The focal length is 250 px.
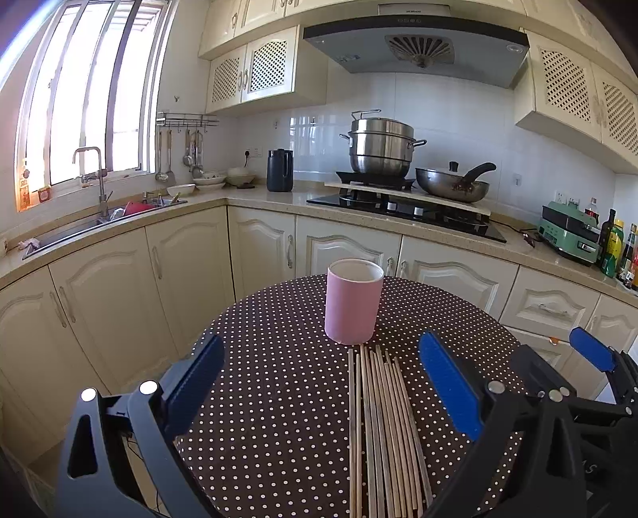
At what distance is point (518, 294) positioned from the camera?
60.1 centimetres

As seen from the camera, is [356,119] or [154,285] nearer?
[154,285]

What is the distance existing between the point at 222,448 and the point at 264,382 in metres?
0.109

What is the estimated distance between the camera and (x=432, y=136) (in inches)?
40.98

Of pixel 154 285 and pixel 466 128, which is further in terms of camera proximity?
pixel 466 128

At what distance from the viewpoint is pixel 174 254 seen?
89.6 cm

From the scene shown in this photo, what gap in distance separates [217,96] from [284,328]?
5.234 feet

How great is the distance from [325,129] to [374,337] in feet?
4.355

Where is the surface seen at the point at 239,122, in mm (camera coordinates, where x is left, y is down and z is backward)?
(627, -1102, -1562)

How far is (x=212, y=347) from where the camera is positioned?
0.323 ft

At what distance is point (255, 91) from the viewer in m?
1.085

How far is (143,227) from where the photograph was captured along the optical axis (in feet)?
2.412

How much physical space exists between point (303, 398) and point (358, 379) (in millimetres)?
75

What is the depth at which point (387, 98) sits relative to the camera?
3.500 feet

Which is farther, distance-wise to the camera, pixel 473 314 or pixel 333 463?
pixel 473 314

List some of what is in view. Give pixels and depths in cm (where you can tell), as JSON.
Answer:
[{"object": "sink", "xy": [99, 222]}, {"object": "round dotted table", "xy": [278, 358], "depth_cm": 32.5}, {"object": "steel pot", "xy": [380, 145], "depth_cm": 85.7}, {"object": "pink cup", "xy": [352, 301], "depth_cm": 33.0}, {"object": "black kettle", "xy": [280, 171], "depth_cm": 119.3}, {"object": "pan", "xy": [452, 186], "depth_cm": 74.4}]

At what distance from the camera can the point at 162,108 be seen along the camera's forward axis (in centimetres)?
102.7

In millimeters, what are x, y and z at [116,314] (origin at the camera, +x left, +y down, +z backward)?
(781, 184, -679)
